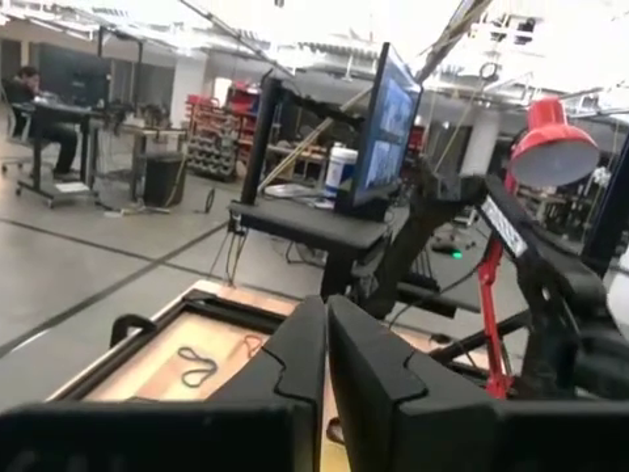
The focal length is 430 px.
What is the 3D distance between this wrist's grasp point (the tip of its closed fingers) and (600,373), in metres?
0.43

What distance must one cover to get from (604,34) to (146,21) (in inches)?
190.83

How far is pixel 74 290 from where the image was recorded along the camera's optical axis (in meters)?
2.49

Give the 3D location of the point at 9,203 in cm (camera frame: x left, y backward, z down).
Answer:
(273.4, -361.1, -28.9)

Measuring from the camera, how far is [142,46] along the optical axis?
4.92 meters

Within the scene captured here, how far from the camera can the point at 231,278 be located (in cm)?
188.7

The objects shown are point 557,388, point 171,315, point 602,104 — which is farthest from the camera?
point 602,104

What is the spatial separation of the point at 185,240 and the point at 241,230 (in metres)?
2.42

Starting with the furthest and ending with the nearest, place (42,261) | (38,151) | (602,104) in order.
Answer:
1. (602,104)
2. (38,151)
3. (42,261)

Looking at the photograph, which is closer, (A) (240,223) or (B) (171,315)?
(B) (171,315)

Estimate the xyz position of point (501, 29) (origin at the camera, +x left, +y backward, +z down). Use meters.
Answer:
(-1.877, -4.395, -2.084)

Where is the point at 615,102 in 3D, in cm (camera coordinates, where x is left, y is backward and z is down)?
(-291.4, -428.8, -129.2)

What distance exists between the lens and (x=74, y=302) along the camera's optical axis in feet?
7.81

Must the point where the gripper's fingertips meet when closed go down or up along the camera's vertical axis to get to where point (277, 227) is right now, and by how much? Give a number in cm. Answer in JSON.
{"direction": "up", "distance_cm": 4.5}

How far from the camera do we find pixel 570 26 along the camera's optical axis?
4.29 metres

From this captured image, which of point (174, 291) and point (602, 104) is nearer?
point (174, 291)

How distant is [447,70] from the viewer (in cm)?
462.8

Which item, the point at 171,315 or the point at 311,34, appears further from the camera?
the point at 311,34

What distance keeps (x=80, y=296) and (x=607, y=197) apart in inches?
101.97

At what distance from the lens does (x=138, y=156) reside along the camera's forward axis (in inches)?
181.35

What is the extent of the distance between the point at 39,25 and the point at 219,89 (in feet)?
7.38

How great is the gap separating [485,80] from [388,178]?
3556 mm

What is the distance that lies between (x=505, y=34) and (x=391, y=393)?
204.13 inches

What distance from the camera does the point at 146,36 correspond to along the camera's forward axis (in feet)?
16.16

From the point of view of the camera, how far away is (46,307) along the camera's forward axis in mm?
2267

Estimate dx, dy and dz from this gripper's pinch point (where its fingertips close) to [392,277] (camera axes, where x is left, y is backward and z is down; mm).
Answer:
(-139, -684, 56)

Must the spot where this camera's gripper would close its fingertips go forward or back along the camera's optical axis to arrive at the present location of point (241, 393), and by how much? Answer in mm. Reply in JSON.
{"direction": "back", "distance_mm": 50}
